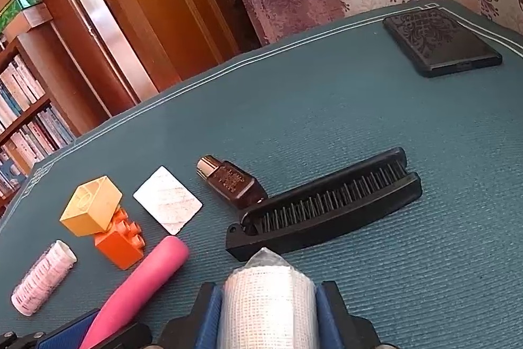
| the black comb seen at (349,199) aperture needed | 3.0 centimeters. |
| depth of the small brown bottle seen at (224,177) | 19.4 centimeters. |
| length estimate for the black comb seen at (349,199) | 9.9 centimeters. |
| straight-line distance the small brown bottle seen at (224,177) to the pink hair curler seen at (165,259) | 6.1 centimeters. |
